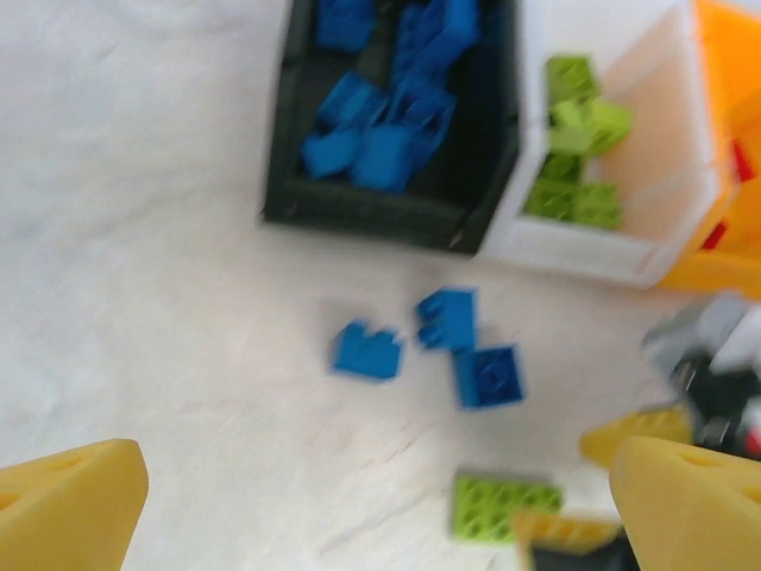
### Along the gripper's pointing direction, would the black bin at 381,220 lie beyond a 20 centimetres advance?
No

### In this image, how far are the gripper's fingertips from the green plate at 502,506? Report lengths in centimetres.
It measures 18.9 centimetres.

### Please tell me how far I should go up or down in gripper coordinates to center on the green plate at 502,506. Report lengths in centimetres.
It's 14.2 centimetres down.

